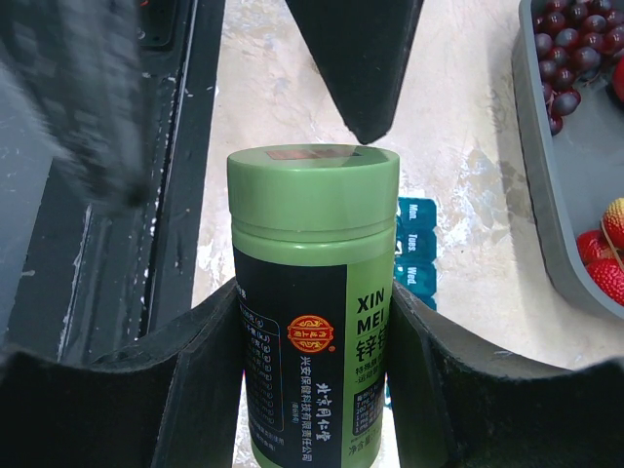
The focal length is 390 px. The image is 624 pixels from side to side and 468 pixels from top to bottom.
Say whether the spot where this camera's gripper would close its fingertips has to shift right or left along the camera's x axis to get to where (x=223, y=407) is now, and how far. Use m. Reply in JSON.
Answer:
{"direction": "left", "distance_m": 0.025}

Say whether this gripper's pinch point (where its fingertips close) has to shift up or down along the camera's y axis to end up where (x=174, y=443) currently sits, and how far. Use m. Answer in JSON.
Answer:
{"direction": "down", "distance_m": 0.019}

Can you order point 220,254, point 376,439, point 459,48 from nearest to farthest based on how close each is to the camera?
point 376,439 < point 220,254 < point 459,48

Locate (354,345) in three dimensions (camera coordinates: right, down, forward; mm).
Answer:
(10, 30, 108)

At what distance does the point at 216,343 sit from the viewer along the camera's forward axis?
0.315ft

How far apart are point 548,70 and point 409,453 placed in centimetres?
37.8

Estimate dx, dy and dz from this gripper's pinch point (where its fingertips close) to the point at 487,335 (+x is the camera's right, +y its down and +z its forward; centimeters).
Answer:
(14.2, 6.2, 16.9)

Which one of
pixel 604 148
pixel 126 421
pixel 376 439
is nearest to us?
pixel 126 421

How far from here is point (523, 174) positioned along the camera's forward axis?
1.204 feet

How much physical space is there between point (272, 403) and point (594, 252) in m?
0.301

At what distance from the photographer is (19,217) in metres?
0.352

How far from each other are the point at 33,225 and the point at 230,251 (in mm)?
185

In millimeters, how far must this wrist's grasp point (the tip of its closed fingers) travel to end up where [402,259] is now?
182

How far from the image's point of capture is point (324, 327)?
0.335 feet

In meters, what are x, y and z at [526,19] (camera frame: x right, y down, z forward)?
(0.190, -0.203, 0.348)

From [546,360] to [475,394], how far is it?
1.007 ft

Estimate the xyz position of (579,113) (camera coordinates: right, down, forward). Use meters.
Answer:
(0.263, -0.128, 0.383)

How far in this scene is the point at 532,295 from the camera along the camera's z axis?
32.9 cm

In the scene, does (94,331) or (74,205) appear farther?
(74,205)

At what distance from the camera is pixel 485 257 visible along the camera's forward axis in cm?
34.1

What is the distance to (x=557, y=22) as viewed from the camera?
14.18 inches

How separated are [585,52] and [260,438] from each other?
1.365 ft

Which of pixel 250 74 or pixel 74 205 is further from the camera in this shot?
pixel 250 74

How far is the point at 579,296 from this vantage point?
0.287 meters

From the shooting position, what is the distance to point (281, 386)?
0.111 meters

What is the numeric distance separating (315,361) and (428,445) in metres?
0.035
